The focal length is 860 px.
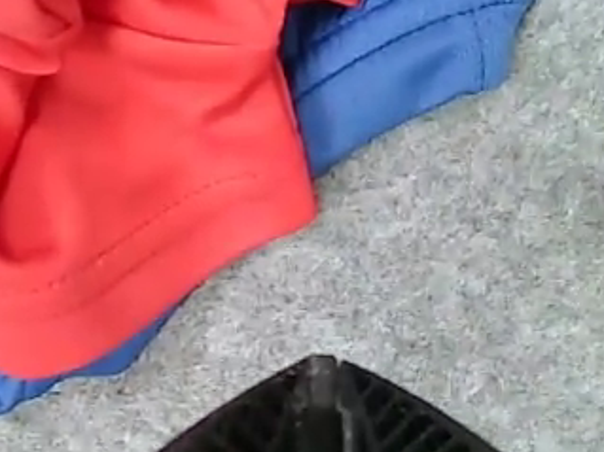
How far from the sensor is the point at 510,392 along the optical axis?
20.2 centimetres

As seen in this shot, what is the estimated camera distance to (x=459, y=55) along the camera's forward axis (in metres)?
0.171

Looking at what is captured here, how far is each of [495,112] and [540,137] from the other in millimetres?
11

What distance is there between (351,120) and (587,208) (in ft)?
0.186

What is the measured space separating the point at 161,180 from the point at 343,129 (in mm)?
39

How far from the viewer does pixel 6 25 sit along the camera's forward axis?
0.447 feet

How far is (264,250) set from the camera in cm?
19.7

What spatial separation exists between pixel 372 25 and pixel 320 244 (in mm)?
51

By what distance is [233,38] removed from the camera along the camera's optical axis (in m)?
0.154

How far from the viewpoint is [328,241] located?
195mm

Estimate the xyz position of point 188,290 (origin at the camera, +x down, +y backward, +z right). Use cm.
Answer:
(1.4, -18.3, -2.4)

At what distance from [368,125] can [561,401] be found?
8.2 cm

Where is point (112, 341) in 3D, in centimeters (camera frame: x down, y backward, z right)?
(2.2, -16.6, -3.6)

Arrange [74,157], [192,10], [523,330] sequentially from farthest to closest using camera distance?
[523,330], [74,157], [192,10]

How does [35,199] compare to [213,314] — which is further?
[213,314]

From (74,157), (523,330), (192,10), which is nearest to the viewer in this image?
(192,10)

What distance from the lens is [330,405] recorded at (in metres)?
0.118

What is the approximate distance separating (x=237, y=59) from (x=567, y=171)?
7.7 centimetres

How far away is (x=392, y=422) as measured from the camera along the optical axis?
11.2 cm

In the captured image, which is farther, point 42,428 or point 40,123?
point 42,428

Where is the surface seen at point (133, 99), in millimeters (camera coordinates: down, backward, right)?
(-25, -170, -32)

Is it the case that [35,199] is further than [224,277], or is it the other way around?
[224,277]

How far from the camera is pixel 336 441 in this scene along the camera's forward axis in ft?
0.382
